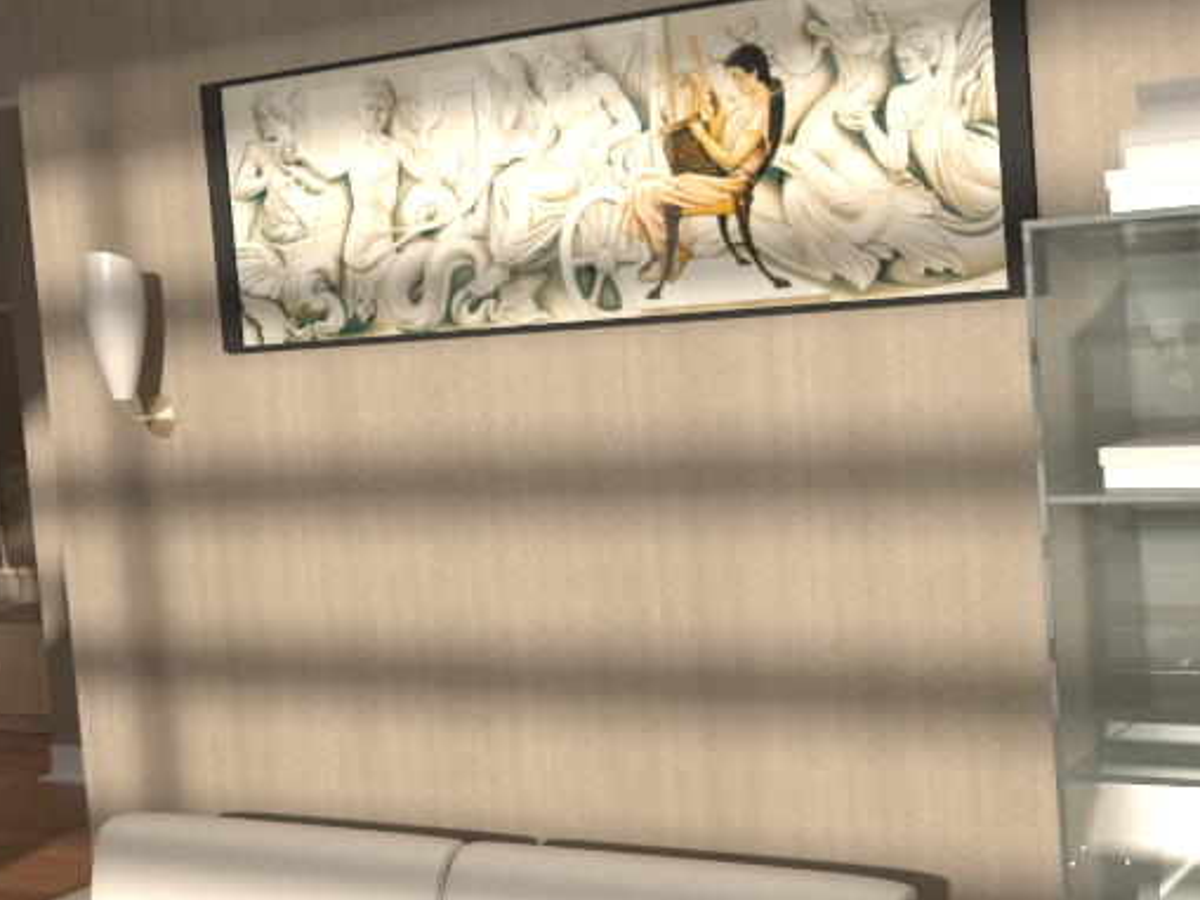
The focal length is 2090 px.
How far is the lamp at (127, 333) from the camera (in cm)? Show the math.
Opposite edges: (110, 253), (153, 436)
Actual span ≈ 35.1 cm
Apparent span = √((153 − 110)² + (436 − 253)²) = 188 px
Distance from the camera = focal length × actual span / apparent span = 2090 × 35.1 / 188 = 390.2 cm
